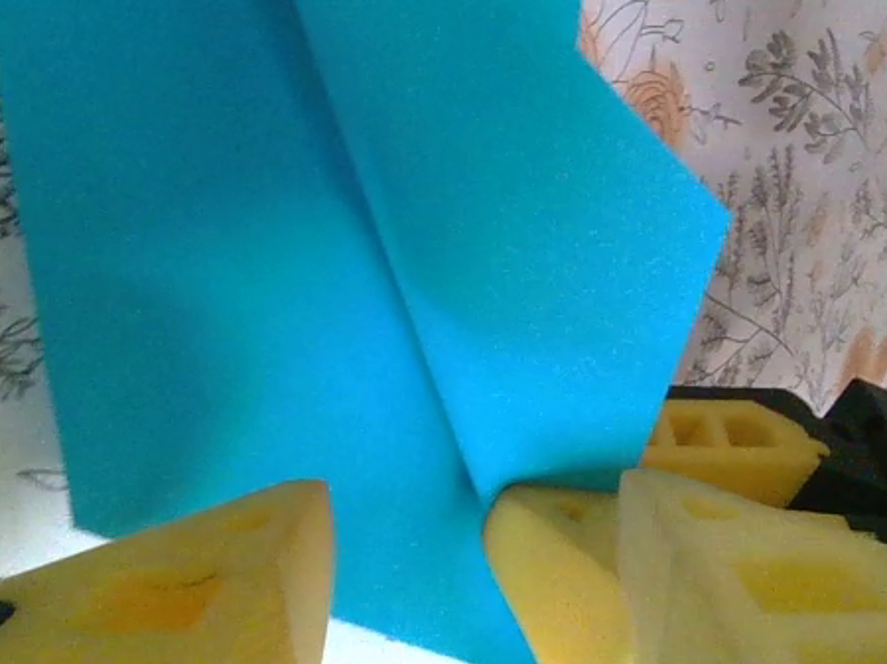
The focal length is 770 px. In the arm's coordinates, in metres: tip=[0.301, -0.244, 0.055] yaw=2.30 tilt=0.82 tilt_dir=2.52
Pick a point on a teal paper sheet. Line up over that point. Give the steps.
Teal paper sheet: at (357, 239)
Where the gripper would land: (311, 414)
Gap right in the image ≈ 0.008 m
Gap up in the image ≈ 0.027 m
Image right, in the arm's axes = (cos(yaw), sin(yaw)) = (cos(2.30), sin(2.30)) = (-0.666, 0.746)
Image up, in the arm's axes = (-sin(yaw), cos(yaw)) = (-0.746, -0.666)
Move = gap right × image right + gap up × image up = 0.008 × (-0.666, 0.746) + 0.027 × (-0.746, -0.666) = (-0.025, -0.012) m
Target = tip + move = (0.301, -0.244) + (-0.025, -0.012) = (0.276, -0.256) m
Distance to move = √((-0.025)² + (-0.012)²) = 0.028 m
Lined up to begin with (within 0.02 m)? 0.028 ≥ 0.02, so no
